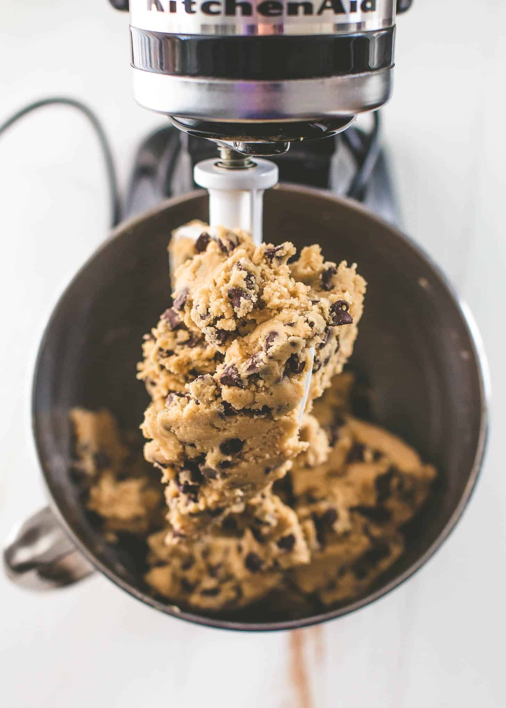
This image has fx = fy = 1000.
The z-distance from the camera to the dough on beater at (238, 367) is 15 inches.
The span of the bowl rim from edge to edge is 8 inches.
Measured from the camera, the bowl rim is 17 inches away.
